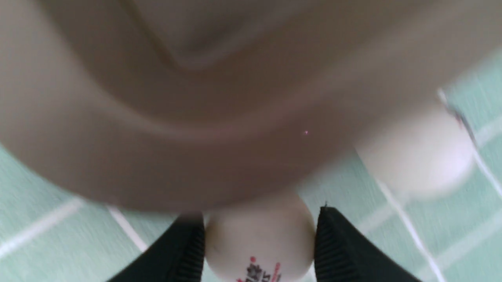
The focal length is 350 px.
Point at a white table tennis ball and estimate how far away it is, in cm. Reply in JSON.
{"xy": [260, 235], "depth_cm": 10.7}
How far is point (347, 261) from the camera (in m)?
0.086
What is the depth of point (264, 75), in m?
0.144
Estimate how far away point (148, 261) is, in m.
0.082
